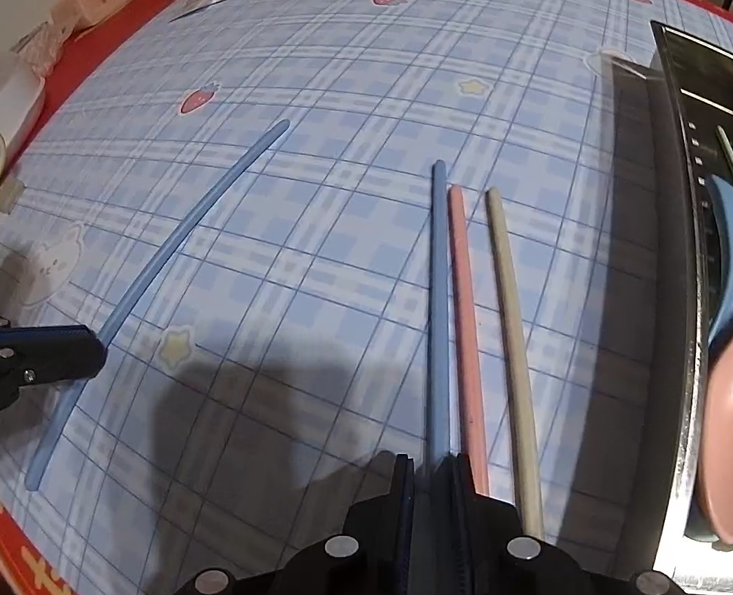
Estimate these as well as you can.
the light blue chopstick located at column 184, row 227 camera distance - 19.0 cm.
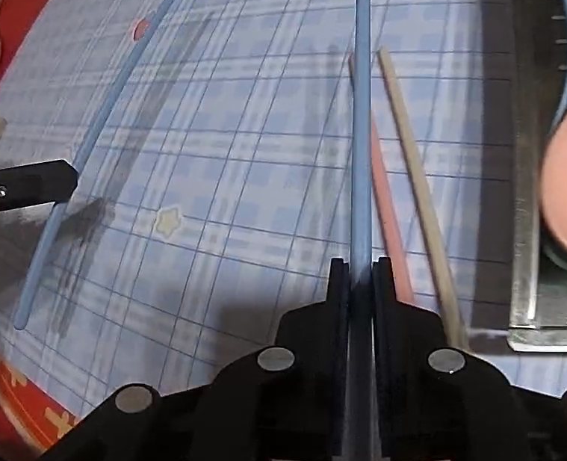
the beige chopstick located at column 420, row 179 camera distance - 18.3 cm.
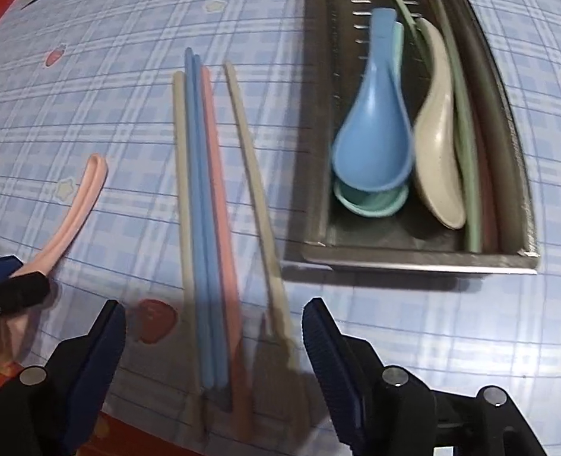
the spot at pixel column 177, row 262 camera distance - 18.7 cm.
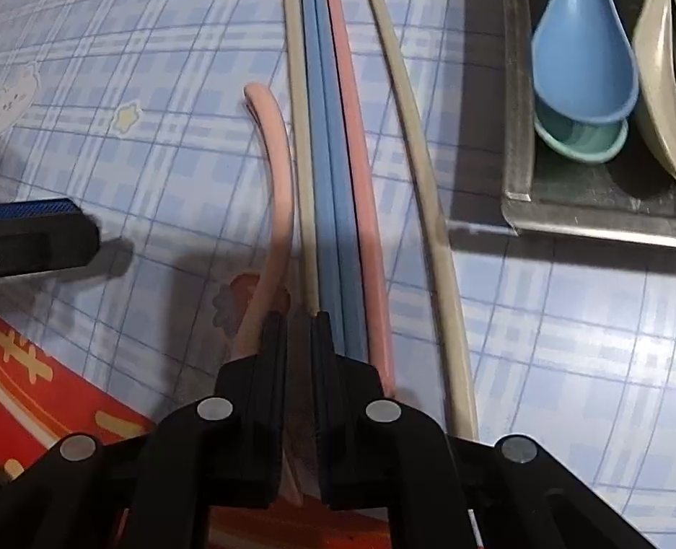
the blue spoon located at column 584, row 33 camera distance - 11.5 cm.
